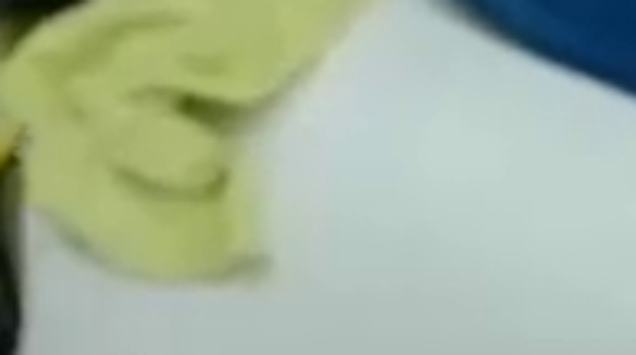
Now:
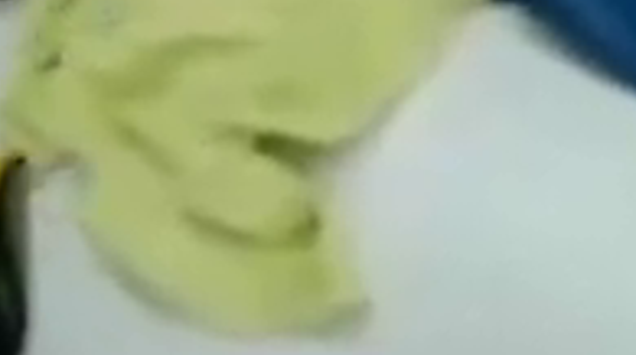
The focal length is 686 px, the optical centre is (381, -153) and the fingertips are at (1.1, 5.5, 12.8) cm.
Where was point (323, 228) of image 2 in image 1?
[231, 183]
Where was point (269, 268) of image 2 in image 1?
[182, 220]
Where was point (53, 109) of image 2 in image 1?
[10, 87]
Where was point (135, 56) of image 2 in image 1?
[79, 36]
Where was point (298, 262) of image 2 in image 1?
[206, 213]
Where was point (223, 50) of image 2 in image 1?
[154, 27]
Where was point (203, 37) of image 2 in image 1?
[137, 16]
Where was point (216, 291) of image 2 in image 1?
[138, 242]
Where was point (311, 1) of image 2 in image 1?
out of view
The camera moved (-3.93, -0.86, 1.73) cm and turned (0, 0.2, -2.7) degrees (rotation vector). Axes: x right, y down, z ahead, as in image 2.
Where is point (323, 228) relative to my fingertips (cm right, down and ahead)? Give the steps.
In image 1: (231, 183)
Lens distortion: too large to triangulate
Estimated depth ≈ 19.8 cm
Right of the camera ≈ -1.9 cm
Down from the camera ≈ 12.4 cm
Offset = (right, down, depth) − fingertips = (-1.9, 12.4, 19.8) − (1.1, 5.5, 12.8) = (-3.0, 6.9, 7.0) cm
Between the fingers? no
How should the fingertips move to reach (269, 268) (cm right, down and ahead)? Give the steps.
In image 1: (182, 220)
Lens distortion: too large to triangulate
Estimated depth ≈ 19.0 cm
Right of the camera ≈ -3.6 cm
Down from the camera ≈ 13.7 cm
Offset = (right, down, depth) − fingertips = (-3.6, 13.7, 19.0) − (1.1, 5.5, 12.8) = (-4.7, 8.2, 6.2) cm
Between the fingers? no
